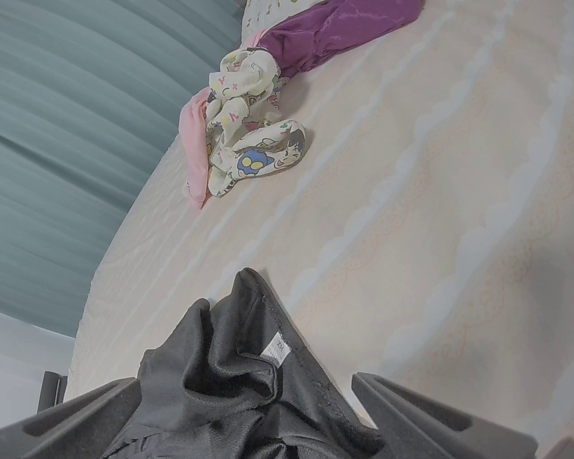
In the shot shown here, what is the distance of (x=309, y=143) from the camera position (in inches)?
9.75

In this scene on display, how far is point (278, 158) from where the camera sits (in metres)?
0.244

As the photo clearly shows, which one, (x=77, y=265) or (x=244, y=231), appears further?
(x=77, y=265)

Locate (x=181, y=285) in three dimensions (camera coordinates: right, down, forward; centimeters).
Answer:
(-13.9, 7.3, 28.0)

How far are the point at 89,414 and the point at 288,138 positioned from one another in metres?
0.248

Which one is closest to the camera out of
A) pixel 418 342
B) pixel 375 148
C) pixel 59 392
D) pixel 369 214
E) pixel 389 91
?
pixel 418 342

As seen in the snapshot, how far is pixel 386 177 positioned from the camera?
0.539 feet

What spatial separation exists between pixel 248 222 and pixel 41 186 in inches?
69.93

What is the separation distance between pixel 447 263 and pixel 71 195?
6.135ft

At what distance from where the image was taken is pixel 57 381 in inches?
45.80

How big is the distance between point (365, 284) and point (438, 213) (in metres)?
0.060

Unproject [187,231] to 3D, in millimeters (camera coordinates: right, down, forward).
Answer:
(-157, 0, 350)

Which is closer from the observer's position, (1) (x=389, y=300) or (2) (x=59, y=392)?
(1) (x=389, y=300)

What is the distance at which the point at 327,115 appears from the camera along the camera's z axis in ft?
0.828

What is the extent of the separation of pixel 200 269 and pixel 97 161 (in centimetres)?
151.8

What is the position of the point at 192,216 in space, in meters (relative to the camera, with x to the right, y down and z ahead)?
(-0.156, -0.024, 0.367)

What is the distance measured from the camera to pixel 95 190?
124.4cm

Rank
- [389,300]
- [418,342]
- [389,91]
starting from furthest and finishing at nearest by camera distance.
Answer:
[389,91]
[389,300]
[418,342]

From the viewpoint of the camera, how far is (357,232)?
0.523 feet

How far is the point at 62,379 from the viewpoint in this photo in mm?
1213

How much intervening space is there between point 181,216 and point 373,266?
1.198ft

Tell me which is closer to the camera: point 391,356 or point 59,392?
point 391,356

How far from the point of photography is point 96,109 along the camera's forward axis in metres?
1.041
